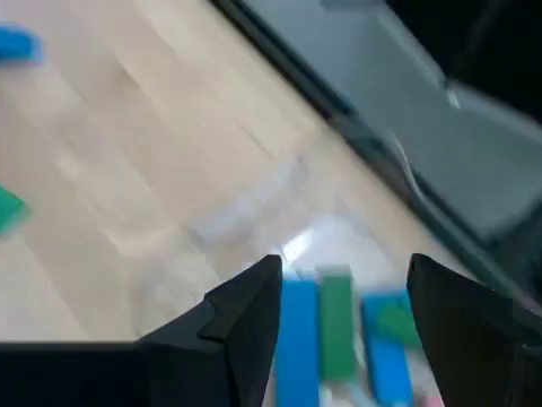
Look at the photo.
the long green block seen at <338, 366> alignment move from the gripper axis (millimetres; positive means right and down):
3, 131
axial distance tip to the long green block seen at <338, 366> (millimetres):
95
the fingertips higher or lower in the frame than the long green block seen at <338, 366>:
higher
